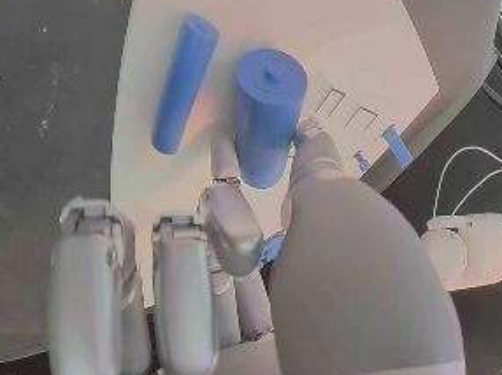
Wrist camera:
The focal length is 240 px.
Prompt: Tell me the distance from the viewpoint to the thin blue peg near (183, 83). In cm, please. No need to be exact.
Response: Approx. 8 cm

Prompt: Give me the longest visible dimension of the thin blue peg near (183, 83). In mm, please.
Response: Approx. 50 mm

